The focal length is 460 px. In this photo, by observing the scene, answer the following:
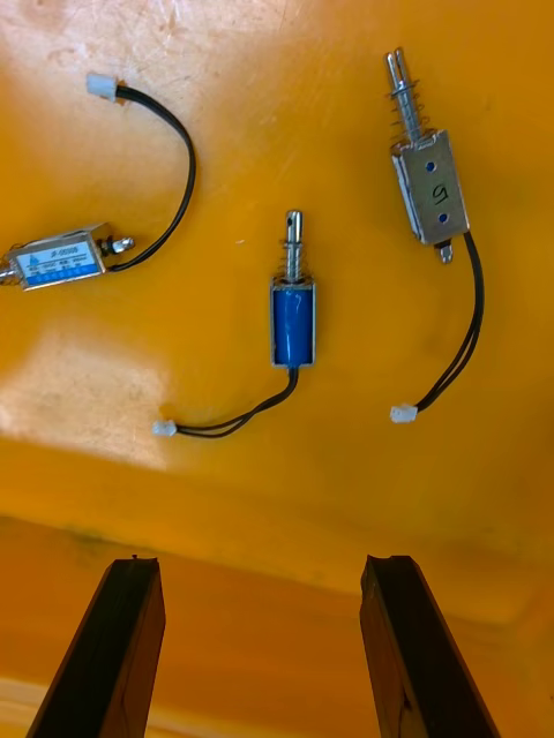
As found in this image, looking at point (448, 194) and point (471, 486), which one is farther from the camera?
point (471, 486)

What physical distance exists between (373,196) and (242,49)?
0.058m

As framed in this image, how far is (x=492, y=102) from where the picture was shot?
0.133 meters

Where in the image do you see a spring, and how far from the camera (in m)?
[406,113], 0.127 m

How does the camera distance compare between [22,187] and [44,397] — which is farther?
[44,397]

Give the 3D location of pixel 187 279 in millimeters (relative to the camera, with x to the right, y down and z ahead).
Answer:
(-28, -28, 162)

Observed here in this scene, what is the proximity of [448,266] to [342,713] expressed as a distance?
7.34 inches

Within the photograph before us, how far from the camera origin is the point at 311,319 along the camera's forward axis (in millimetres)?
153

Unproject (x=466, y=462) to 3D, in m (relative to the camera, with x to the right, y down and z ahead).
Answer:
(0.086, 0.045, 0.192)

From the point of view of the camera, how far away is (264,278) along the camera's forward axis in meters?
0.160

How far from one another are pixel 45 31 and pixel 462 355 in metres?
0.171

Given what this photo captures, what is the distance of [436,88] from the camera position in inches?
5.19

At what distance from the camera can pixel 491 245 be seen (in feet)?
0.496

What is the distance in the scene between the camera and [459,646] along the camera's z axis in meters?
0.230

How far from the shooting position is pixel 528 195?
14.4 centimetres

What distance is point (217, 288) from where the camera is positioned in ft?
0.534

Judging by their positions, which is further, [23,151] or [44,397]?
[44,397]

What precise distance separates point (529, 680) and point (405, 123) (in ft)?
0.843
